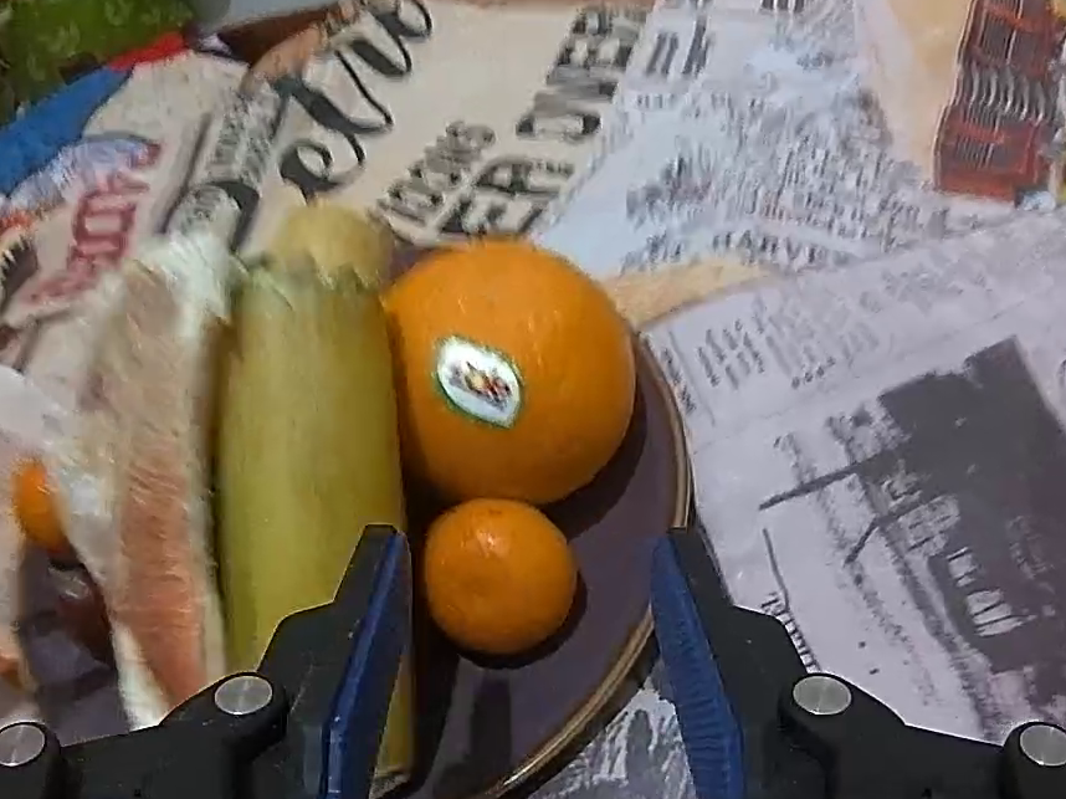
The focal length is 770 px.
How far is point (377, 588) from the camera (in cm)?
10.2
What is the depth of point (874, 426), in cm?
18.8
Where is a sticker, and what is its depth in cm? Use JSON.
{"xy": [473, 374], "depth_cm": 16.1}
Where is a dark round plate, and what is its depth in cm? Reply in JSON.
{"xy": [495, 727], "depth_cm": 14.7}
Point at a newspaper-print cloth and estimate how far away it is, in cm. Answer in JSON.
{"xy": [695, 82], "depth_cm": 35.8}
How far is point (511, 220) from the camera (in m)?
0.31
